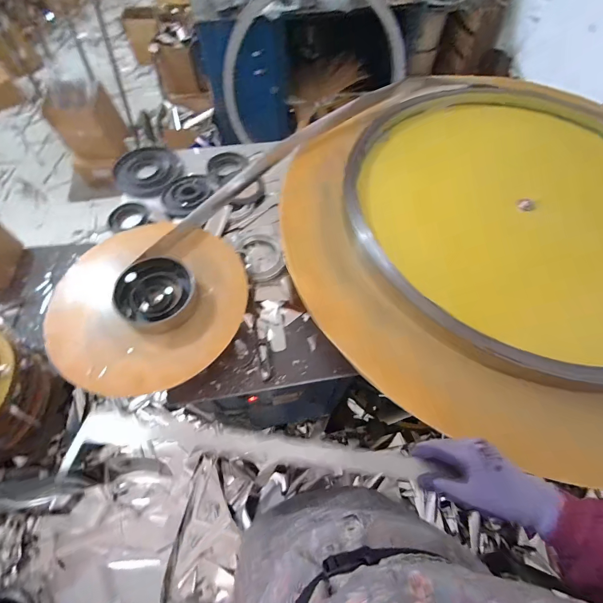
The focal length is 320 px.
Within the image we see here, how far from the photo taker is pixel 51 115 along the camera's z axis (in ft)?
5.00

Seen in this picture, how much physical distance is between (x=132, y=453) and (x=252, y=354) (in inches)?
36.26

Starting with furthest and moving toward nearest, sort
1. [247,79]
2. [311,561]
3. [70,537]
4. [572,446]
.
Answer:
[247,79]
[70,537]
[572,446]
[311,561]

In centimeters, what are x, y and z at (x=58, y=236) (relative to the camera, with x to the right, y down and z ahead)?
(-131.4, -35.2, 172.4)

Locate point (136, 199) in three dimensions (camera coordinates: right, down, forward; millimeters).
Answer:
(-447, -276, 865)

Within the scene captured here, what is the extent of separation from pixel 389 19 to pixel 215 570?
2.30 metres

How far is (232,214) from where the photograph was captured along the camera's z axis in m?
0.83

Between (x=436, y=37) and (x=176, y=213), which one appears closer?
(x=176, y=213)

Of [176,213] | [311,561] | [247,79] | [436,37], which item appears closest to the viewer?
[311,561]

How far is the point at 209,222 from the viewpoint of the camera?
783mm

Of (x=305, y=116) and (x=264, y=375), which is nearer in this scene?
(x=264, y=375)

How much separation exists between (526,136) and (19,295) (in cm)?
206.9

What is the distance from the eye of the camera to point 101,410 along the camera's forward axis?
50.69 inches

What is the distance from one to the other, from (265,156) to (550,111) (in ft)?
2.72

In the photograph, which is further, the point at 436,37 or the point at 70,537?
the point at 436,37

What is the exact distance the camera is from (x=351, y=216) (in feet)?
2.39

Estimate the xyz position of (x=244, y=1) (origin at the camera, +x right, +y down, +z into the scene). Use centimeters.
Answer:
(-23.5, -124.7, 132.4)

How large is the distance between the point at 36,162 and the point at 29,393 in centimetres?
166.7

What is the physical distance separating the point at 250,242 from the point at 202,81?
5.724 feet

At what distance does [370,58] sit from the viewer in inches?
65.95

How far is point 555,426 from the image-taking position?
654 mm

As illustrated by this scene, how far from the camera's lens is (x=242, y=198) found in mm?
847

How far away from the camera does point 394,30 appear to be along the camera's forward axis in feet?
4.70
